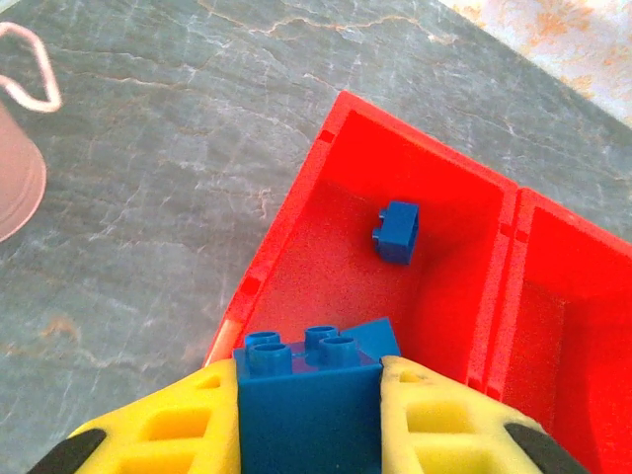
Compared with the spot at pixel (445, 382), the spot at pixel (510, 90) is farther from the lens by 0.299 meters.
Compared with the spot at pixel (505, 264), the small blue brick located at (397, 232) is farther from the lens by 0.045 meters.
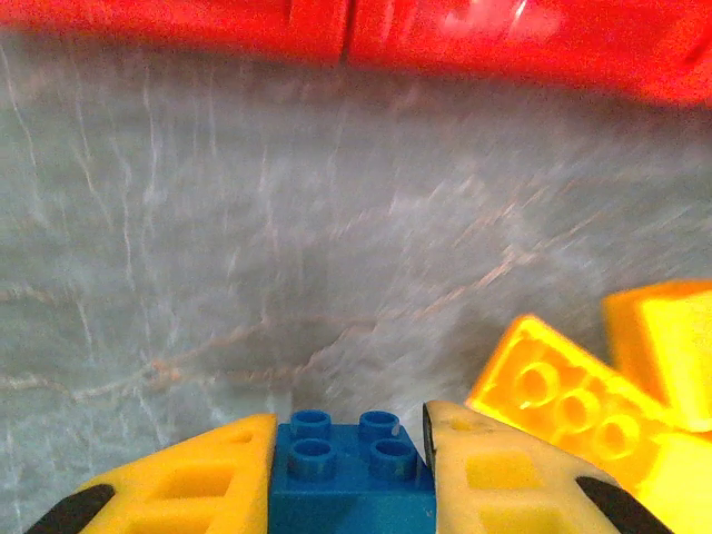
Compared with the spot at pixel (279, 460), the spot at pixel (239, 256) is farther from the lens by 0.067 meters.
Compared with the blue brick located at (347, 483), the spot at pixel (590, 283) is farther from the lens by 0.085 meters.
